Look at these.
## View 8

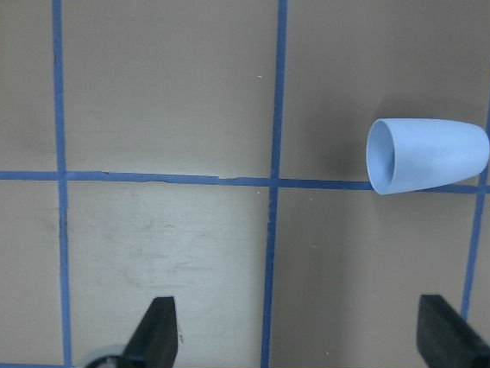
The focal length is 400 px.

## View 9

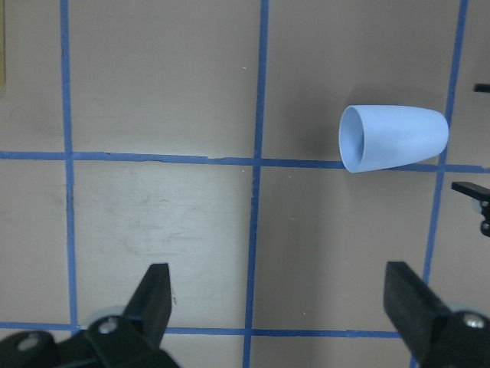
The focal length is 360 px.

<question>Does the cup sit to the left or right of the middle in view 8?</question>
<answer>Right</answer>
